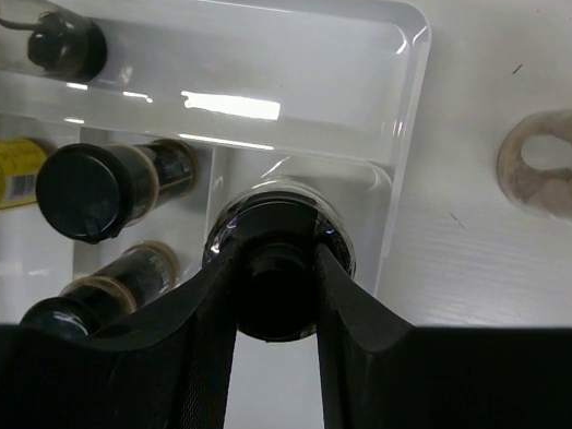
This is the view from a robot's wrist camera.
> How far is pixel (442, 115) from where the picture was taken (centimeters)? Just the number.
26.0
> Estimate how far from the lens pixel (341, 278) is. I need it in centimeters. Just the number.
11.4
> Pixel (296, 11) and pixel (312, 231): which is further from the camera?
pixel (296, 11)
> Less than 44 centimeters from the camera: is that where pixel (27, 136) is? Answer yes or no.
yes
> How far away does pixel (415, 311) sit from the point where this was shot (centimeters)? Just the number.
28.7
> Is pixel (570, 100) in excess of 60 centimeters from the lens? Answer yes or no.
no
